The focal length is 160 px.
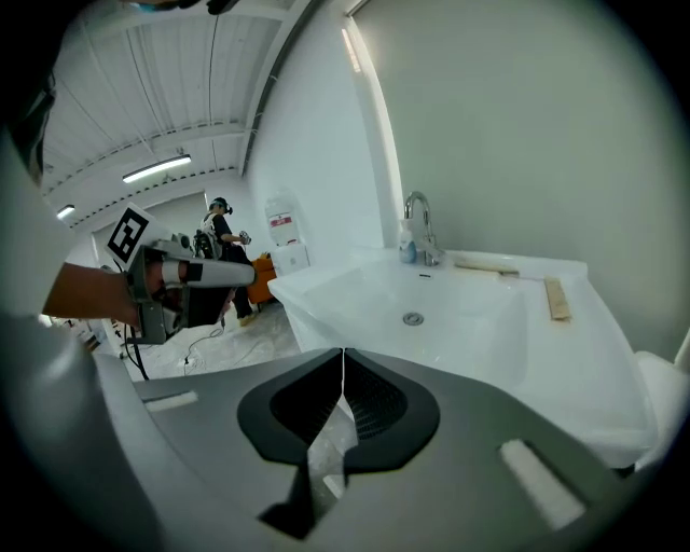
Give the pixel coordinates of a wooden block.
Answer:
(555, 297)

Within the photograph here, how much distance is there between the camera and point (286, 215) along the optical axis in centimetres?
142.6

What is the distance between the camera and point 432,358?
13.95 inches

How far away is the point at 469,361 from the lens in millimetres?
298

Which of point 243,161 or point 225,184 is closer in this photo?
point 243,161

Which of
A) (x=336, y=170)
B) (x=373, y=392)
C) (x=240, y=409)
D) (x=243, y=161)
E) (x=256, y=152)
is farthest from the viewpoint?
(x=243, y=161)

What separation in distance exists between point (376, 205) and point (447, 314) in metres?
0.539

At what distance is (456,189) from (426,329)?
56.1 centimetres

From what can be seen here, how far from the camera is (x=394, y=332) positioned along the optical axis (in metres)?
0.484

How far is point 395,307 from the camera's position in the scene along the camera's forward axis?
58.5 centimetres

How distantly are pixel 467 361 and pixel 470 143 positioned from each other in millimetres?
734

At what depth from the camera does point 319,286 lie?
1.956 feet

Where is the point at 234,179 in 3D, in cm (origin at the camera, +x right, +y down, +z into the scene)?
(-270.5, -219.8, 317.5)

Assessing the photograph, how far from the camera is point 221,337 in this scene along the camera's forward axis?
1504 mm

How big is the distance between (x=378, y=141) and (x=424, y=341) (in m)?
0.856

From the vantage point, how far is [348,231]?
93.9 cm

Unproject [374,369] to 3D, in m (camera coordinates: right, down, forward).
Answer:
(0.014, 0.049, 0.073)

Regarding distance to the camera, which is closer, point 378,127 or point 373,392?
point 373,392
